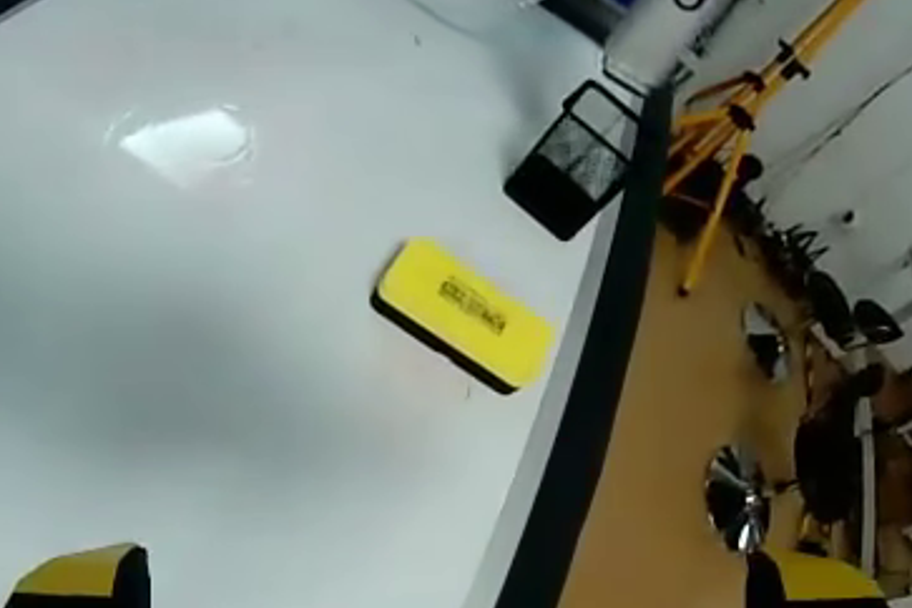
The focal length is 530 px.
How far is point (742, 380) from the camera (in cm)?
176.4
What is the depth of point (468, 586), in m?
0.267
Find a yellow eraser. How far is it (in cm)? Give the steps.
Location: (438, 297)
Opposite edges: (389, 264), (539, 370)
Span in the image = sqrt((539 - 389)^2 + (370 - 264)^2) = 184 px
Physical span: about 11.2 cm
Depth = focal length * physical span / span in the image = 530 * 11.2 / 184 = 32.3 cm
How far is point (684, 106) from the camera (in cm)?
208.3
